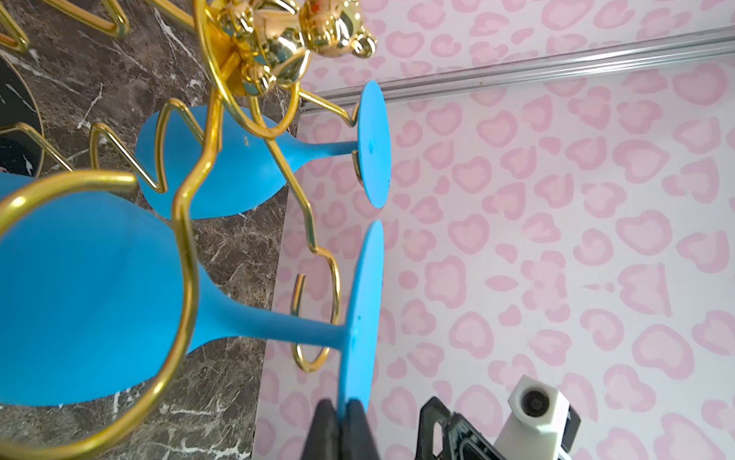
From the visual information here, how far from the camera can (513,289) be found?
0.668 metres

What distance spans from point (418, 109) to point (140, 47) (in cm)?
54.6

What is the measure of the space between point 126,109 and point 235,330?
0.406 metres

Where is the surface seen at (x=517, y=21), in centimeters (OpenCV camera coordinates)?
(25.6, -33.6, 64.2)

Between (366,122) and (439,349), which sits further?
(439,349)

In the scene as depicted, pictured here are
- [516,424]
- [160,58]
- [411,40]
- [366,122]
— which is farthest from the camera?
[411,40]

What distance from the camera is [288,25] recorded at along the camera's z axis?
0.126 meters

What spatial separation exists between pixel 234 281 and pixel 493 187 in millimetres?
491

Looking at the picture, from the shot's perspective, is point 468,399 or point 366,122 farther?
point 468,399

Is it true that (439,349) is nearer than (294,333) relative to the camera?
No

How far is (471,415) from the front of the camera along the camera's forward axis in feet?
2.100

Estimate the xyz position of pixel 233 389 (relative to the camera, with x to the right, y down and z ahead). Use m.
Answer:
(-0.214, 0.234, 0.588)

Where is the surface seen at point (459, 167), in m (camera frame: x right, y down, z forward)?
(0.179, -0.118, 0.747)

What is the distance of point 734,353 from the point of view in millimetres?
572

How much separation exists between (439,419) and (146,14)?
0.500 m

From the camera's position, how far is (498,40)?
68.1 centimetres

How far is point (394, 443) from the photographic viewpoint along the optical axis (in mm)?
660

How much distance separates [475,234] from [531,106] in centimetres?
25.8

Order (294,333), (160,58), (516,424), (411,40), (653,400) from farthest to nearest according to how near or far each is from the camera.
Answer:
(411,40)
(653,400)
(160,58)
(516,424)
(294,333)

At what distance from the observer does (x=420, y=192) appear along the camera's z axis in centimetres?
75.8

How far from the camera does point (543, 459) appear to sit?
0.953 feet

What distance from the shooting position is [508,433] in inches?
12.46

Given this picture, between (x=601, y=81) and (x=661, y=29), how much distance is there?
105 mm
